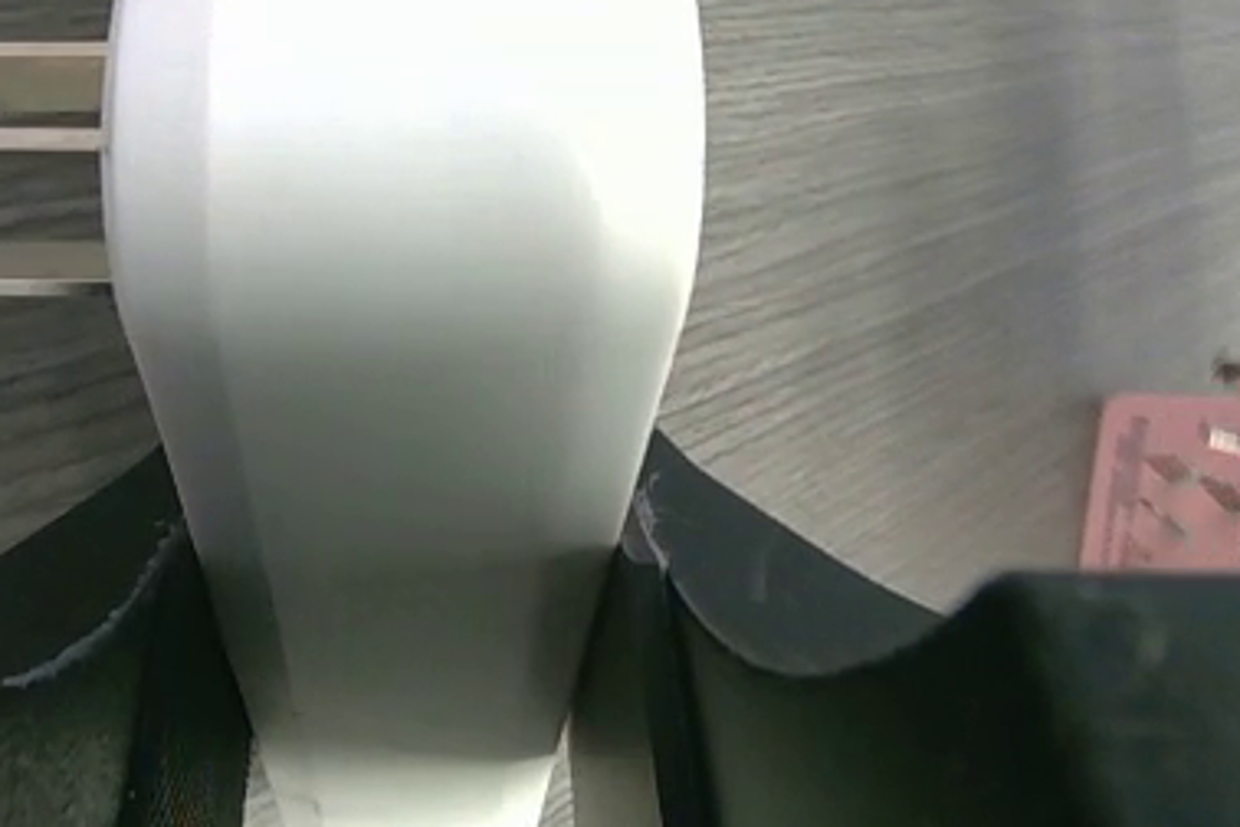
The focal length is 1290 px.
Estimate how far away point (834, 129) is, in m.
0.271
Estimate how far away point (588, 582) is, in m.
0.095
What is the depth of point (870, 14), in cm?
28.3
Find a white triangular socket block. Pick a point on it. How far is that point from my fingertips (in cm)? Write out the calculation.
Where the fingertips would meet: pixel (423, 391), depth ≈ 14.9 cm
White triangular socket block: pixel (401, 162), depth ≈ 6.8 cm
Ahead = object depth - fingertip depth = 6.8 - 14.9 = -8.1 cm
Right of the fingertips ≈ 0.1 cm
Down from the fingertips ≈ -2.2 cm
Straight-line distance = √(ahead² + right² + down²) = √((-8.1)² + 0.1² + (-2.2)²) = 8.4 cm
